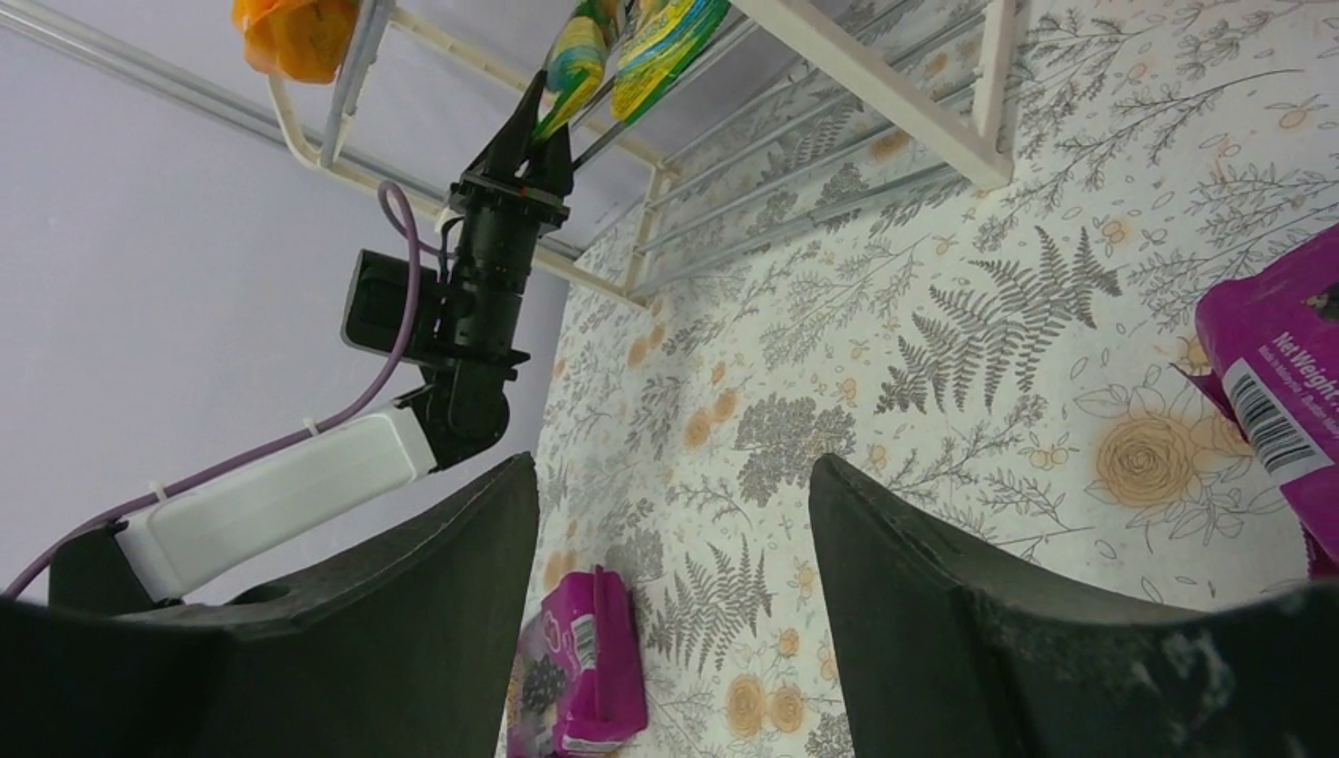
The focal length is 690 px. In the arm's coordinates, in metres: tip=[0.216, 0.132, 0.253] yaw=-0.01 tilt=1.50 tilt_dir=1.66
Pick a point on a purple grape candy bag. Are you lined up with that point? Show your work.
Purple grape candy bag: pixel (1267, 316)
Where the gripper would land if it went straight down: (1191, 626)
Gap right in the image ~ 0.079 m
Gap up in the image ~ 0.074 m
Image right, in the arm's axes = (cos(yaw), sin(yaw)) = (cos(-0.01), sin(-0.01)) = (1.000, -0.010)
Image up, in the arm's axes = (-sin(yaw), cos(yaw)) = (0.010, 1.000)
Move = gap right * image right + gap up * image up = 0.079 * (1.000, -0.010) + 0.074 * (0.010, 1.000) = (0.080, 0.073) m
Goal = tip + move = (0.216, 0.132) + (0.080, 0.073) = (0.296, 0.205) m
Distance to move = sqrt(0.080**2 + 0.073**2) = 0.108 m
Lined up (within 0.02 m)? 0.108 >= 0.02, so no
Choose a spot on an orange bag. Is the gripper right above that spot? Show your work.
Orange bag: pixel (281, 51)
Where the gripper would land if it went straight down: (1191, 626)
Gap right in the image ~ -0.235 m
Gap up in the image ~ 0.349 m
Image right, in the arm's axes = (cos(yaw), sin(yaw)) = (cos(-0.01), sin(-0.01)) = (1.000, -0.010)
Image up, in the arm's axes = (-sin(yaw), cos(yaw)) = (0.010, 1.000)
Move = gap right * image right + gap up * image up = -0.235 * (1.000, -0.010) + 0.349 * (0.010, 1.000) = (-0.232, 0.351) m
Goal = tip + move = (0.216, 0.132) + (-0.232, 0.351) = (-0.016, 0.483) m
Distance to move = sqrt((-0.232)**2 + 0.351**2) = 0.421 m
Lined up (within 0.02 m)? 0.421 >= 0.02, so no
